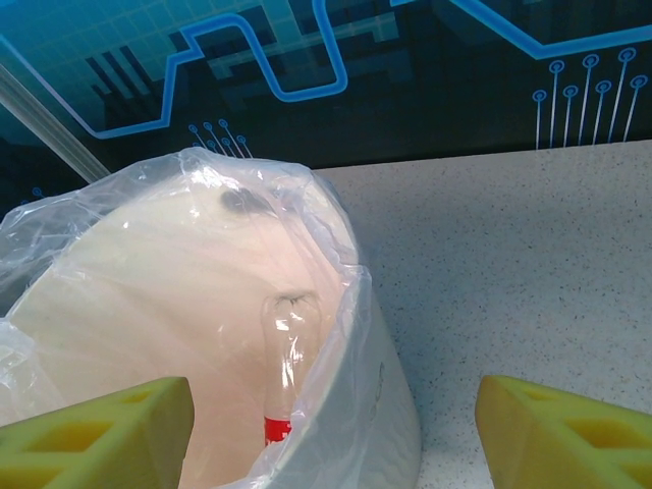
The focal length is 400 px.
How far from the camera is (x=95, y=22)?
2.076ft

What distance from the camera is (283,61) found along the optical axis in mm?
601

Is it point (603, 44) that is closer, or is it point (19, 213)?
point (19, 213)

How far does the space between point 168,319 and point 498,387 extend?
335 millimetres

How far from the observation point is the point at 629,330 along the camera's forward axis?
40.7 cm

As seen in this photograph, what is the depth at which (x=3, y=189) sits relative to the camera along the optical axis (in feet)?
2.566

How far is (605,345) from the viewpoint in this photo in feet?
1.332

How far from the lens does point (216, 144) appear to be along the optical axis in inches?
30.69

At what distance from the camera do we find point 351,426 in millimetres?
197

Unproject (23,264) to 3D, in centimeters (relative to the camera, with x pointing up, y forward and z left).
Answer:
(-1.2, 29.0, 22.3)

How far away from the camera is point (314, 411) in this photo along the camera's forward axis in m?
0.162

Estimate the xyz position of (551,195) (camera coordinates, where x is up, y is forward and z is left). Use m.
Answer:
(0.073, 0.539, -0.305)

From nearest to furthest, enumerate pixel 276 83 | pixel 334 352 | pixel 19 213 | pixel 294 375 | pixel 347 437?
pixel 334 352 → pixel 347 437 → pixel 19 213 → pixel 294 375 → pixel 276 83

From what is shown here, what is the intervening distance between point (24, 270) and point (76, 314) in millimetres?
48

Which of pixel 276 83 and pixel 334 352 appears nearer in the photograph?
pixel 334 352

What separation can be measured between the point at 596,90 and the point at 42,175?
1019mm

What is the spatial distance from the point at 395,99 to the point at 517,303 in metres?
0.342
